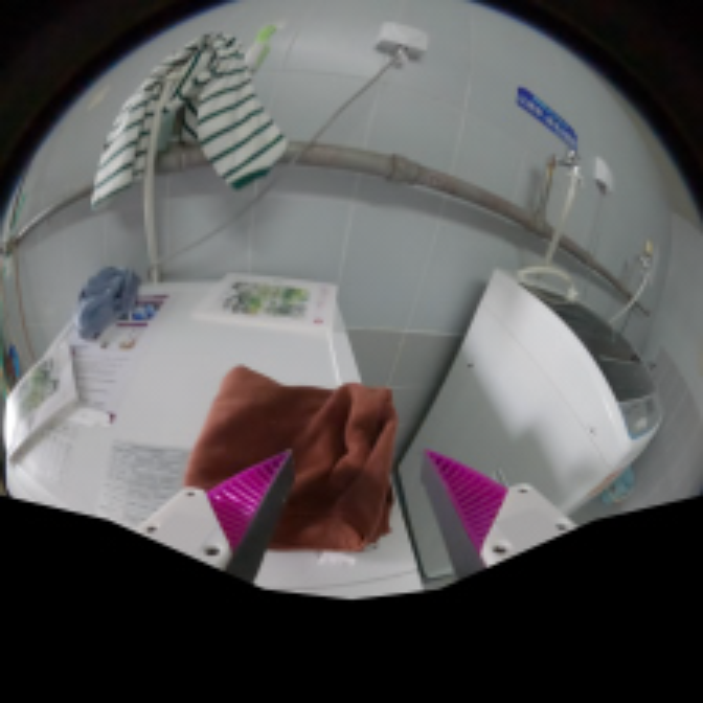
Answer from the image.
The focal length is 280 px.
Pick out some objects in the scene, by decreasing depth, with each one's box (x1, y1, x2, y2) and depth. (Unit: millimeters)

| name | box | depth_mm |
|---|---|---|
| white hose | [518, 267, 577, 301] | 563 |
| white picture box | [195, 273, 336, 330] | 451 |
| white washing machine | [399, 270, 662, 577] | 402 |
| grey pipe | [0, 141, 634, 298] | 300 |
| white washing machine | [6, 282, 424, 599] | 273 |
| brown cloth | [185, 367, 399, 552] | 240 |

